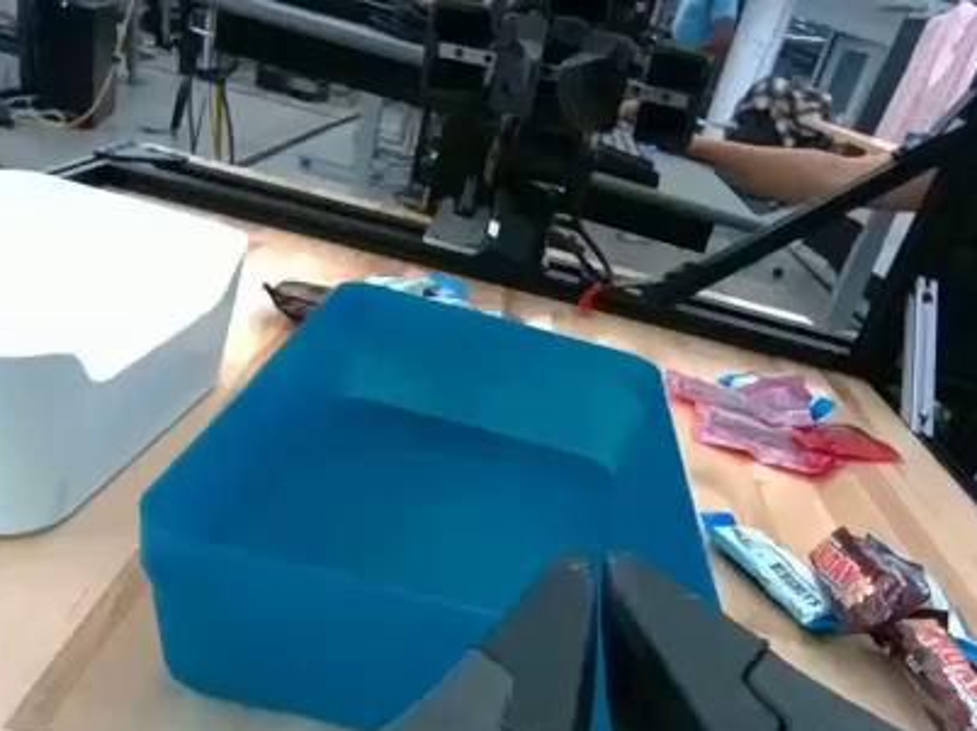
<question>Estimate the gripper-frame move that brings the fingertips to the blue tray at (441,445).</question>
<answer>2.3 inches to the left / 3.7 inches down / 12.3 inches forward</answer>
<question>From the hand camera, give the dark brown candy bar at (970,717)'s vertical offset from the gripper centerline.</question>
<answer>6.2 inches down</answer>
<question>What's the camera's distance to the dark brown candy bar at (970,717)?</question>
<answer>12.5 inches</answer>
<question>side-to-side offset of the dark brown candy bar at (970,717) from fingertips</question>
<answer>6.7 inches to the right</answer>
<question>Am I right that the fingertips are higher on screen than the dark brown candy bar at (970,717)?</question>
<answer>yes</answer>
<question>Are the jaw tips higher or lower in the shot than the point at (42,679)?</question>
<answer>higher</answer>
